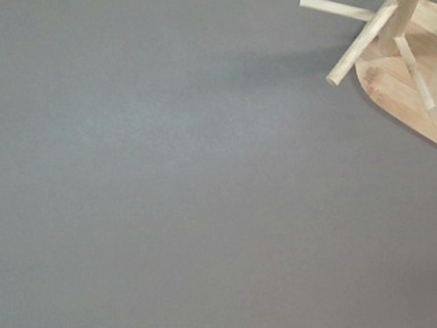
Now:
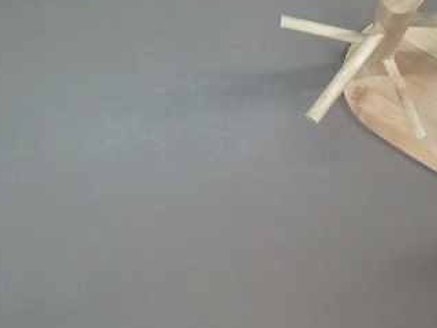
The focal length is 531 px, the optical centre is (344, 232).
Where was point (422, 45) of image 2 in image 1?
[430, 28]
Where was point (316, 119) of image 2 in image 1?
[335, 81]
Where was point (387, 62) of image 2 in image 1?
[398, 39]
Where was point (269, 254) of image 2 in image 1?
[286, 229]
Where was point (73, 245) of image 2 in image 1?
[100, 221]
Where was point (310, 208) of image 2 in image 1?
[325, 184]
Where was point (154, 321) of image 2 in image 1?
[177, 294]
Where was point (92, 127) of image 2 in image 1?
[118, 109]
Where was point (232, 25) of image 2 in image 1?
[251, 11]
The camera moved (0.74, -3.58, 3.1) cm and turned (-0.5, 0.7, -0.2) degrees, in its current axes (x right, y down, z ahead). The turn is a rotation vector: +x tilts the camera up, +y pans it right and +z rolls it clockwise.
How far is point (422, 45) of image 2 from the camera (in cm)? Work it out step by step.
In image 1: (430, 28)
Lens distortion: small
With the camera's turn undone = (430, 28) rotated by (0.5, -0.7, 0.2) degrees = (424, 23)
Shift in y = 23 − 45 = -22 px
Pixels from centre = 23 − 232 = -209 px
Depth = (focal length × move down − pixels from centre × move ahead) / shift = (531 × (-3.58) − (-209) × 3.1) / (-22) = (-1900.98 − (-647.9)) / (-22) = -1253.08 / (-22) = 57.0 cm
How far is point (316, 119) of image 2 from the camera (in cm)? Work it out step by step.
In image 1: (335, 81)
Lens distortion: small
With the camera's turn undone = (335, 81) rotated by (0.5, -0.7, 0.2) degrees = (329, 76)
Shift in y = 76 − 119 = -43 px
Pixels from centre = 76 − 232 = -156 px
Depth = (focal length × move down − pixels from centre × move ahead) / shift = (531 × (-3.58) − (-156) × 3.1) / (-43) = (-1900.98 − (-483.6)) / (-43) = -1417.38 / (-43) = 33.0 cm
